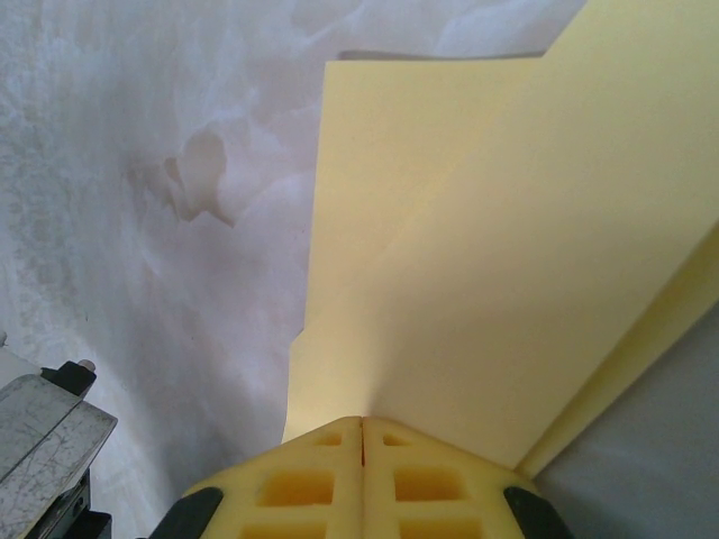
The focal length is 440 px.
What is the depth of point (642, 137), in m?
0.053
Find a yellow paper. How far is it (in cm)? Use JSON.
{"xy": [470, 334], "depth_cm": 7.5}
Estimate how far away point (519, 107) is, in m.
0.063
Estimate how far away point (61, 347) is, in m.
0.297
